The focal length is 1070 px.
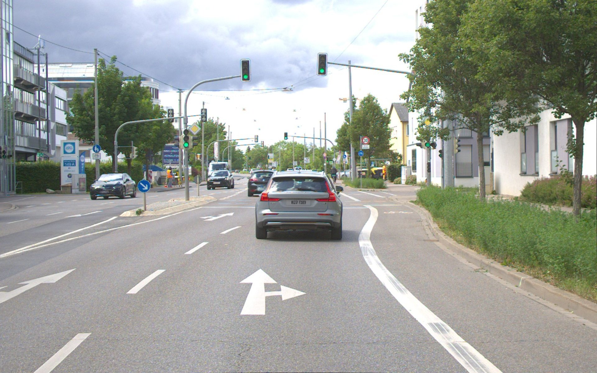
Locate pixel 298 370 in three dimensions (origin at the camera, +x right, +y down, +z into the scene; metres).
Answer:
(0.02, 1.42, 8.15)

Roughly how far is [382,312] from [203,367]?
3619 mm

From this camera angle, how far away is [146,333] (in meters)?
9.87

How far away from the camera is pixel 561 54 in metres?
17.7

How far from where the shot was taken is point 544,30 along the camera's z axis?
16.6m

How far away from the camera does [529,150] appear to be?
51803mm

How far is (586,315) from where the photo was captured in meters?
11.2

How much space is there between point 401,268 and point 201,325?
6.80 m

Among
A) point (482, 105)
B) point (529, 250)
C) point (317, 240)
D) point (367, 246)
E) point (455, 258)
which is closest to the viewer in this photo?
point (529, 250)

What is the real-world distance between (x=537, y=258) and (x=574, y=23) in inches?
173

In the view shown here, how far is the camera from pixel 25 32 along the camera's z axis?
75665mm

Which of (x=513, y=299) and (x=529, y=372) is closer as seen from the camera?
(x=529, y=372)

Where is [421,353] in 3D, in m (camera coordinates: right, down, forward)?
(1.04, 1.42, 8.92)

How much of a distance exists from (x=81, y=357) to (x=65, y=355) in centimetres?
18

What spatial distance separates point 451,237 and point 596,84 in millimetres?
5243

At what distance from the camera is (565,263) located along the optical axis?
12940 millimetres

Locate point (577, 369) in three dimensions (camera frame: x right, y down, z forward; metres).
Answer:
(2.19, 1.44, 8.28)

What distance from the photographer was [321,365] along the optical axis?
828cm

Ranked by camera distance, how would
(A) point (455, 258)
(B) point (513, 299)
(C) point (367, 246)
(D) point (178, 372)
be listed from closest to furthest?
(D) point (178, 372) < (B) point (513, 299) < (A) point (455, 258) < (C) point (367, 246)

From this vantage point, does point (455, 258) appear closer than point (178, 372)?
No

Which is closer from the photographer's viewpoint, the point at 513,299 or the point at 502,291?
the point at 513,299

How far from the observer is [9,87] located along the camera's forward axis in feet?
238

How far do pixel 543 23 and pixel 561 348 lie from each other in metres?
8.48
